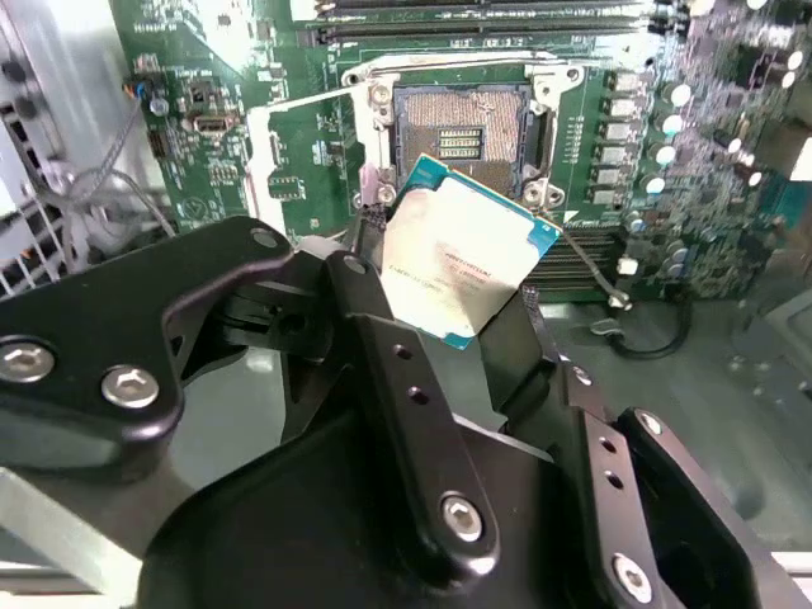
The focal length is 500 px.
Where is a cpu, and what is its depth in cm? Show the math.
Location: (463, 248)
Edges: (387, 222), (513, 291)
Size in pixels = √((513 - 387)² + (291 - 222)²) = 144 px
True size ≈ 4.4 cm
Depth = focal length · true size / size in pixels = 500 · 4.4 / 144 = 15.3 cm
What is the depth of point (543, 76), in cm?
21.2
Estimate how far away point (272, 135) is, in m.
0.230
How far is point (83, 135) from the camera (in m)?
0.245
